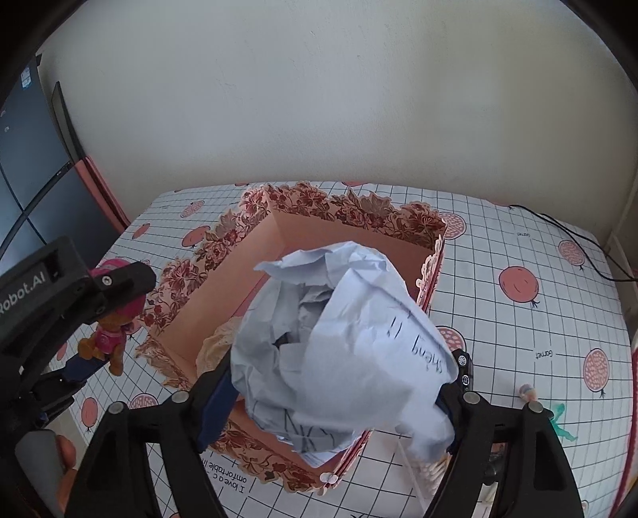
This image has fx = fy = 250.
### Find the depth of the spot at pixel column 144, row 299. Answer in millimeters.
109

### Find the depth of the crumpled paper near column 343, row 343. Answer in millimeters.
69

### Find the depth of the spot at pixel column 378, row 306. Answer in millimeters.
78

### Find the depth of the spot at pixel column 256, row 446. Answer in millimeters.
130

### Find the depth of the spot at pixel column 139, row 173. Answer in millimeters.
777

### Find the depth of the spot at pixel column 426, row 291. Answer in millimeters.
172

